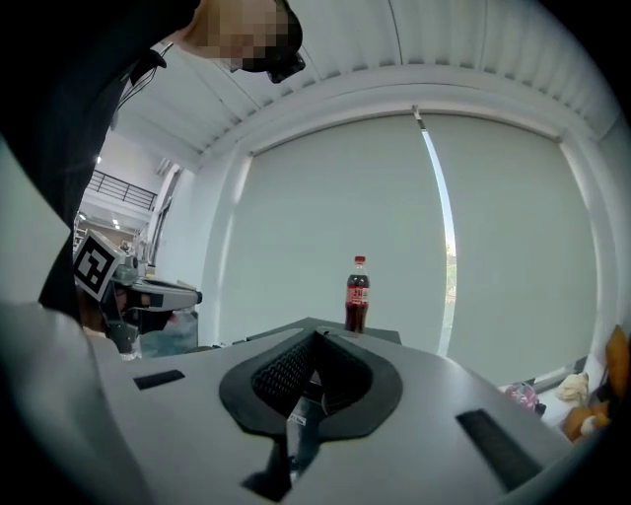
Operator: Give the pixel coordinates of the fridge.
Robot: The camera can't see the fridge from here.
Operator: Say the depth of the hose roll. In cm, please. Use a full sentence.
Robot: No hose roll in view, so I can't say.
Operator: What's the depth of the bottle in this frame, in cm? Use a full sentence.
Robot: The distance between the lens and the bottle is 34 centimeters.
